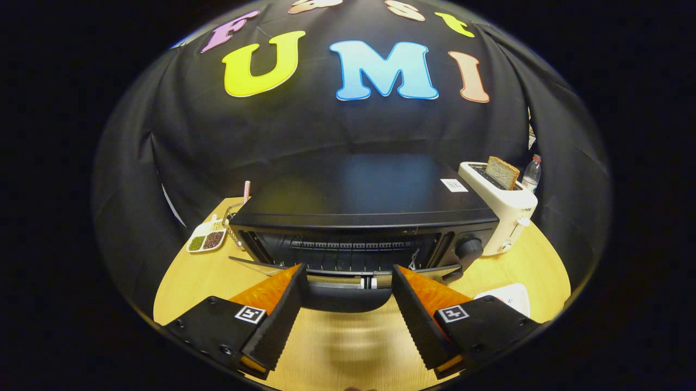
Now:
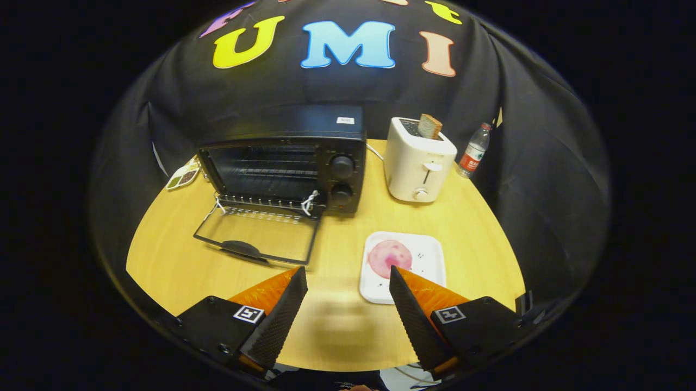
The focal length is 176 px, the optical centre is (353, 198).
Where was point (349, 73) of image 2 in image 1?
[392, 106]
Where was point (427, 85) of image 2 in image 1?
[468, 116]
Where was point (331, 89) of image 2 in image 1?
[376, 127]
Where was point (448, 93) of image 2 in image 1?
[484, 121]
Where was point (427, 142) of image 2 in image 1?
[513, 194]
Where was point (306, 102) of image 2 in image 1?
[349, 144]
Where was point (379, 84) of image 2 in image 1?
[426, 119]
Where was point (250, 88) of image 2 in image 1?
[274, 125]
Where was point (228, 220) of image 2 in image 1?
hidden
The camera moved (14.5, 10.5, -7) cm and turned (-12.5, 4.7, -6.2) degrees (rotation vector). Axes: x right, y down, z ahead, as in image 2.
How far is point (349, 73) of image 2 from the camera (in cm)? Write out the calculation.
In image 1: (392, 106)
Lens distortion: too large to triangulate
Depth ~ 46.6 cm
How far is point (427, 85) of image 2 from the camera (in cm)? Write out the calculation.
In image 1: (468, 116)
Lens distortion: too large to triangulate
Depth ~ 50.1 cm
